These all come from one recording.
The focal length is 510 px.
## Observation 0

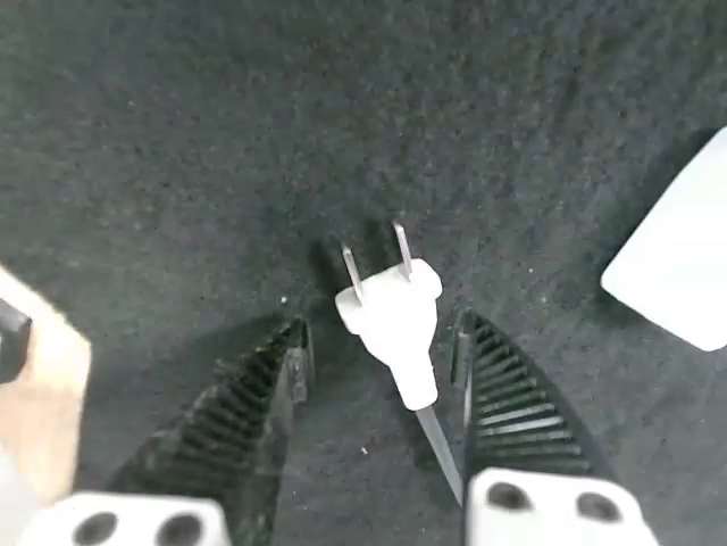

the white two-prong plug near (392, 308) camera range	0.115 m.
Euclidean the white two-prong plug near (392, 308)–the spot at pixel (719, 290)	0.080 m.
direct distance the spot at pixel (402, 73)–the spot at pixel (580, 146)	0.047 m.
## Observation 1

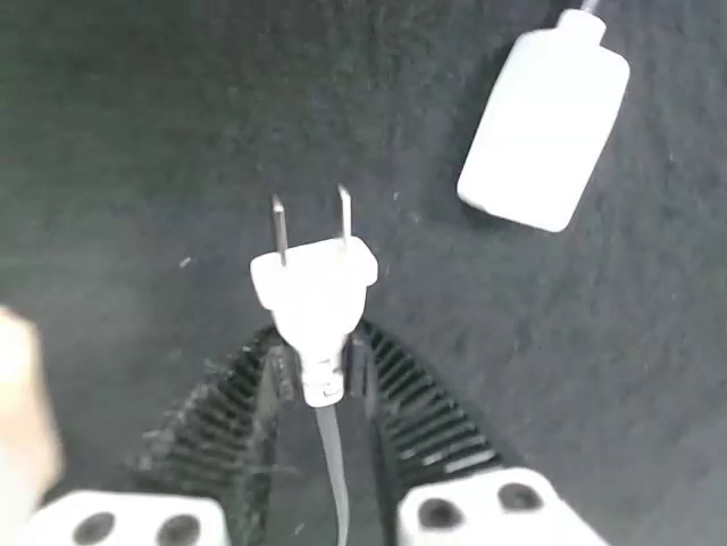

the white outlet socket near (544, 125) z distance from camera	0.136 m.
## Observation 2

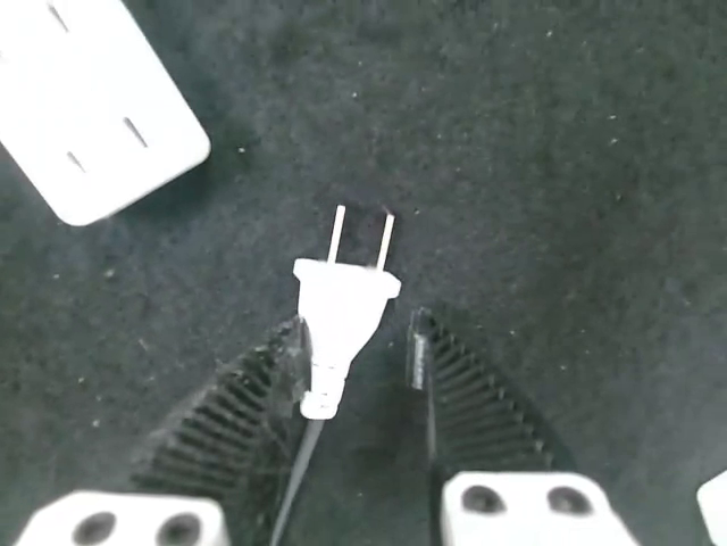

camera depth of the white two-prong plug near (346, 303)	0.117 m.
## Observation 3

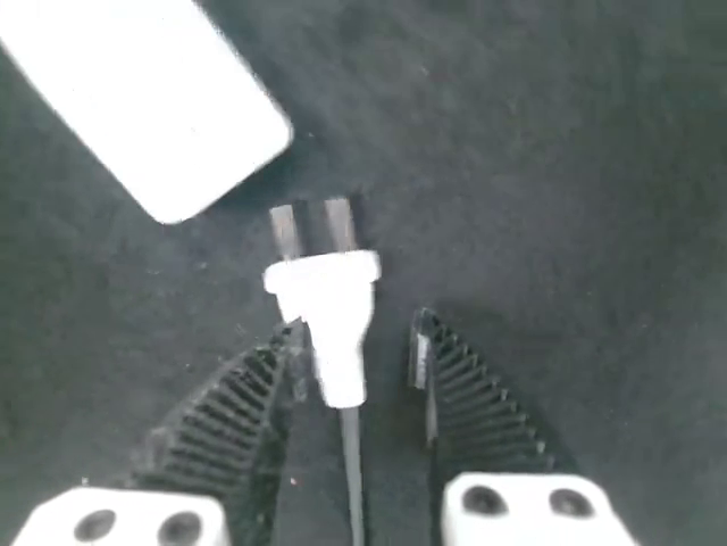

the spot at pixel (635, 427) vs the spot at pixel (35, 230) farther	The spot at pixel (635, 427).
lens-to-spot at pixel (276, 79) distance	0.112 m.
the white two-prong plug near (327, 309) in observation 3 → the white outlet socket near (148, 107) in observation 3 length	0.054 m.
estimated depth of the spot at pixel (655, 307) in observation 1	0.204 m.
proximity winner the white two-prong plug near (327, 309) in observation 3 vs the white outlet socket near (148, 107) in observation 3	The white outlet socket.
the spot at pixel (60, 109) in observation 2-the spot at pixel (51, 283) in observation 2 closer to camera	The spot at pixel (60, 109) in observation 2.
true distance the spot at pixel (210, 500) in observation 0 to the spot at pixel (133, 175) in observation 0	0.061 m.
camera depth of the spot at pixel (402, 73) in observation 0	0.103 m.
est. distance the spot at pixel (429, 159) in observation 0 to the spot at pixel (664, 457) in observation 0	0.146 m.
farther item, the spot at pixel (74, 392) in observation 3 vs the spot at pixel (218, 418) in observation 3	The spot at pixel (74, 392) in observation 3.
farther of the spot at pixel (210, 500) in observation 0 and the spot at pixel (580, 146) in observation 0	The spot at pixel (580, 146) in observation 0.
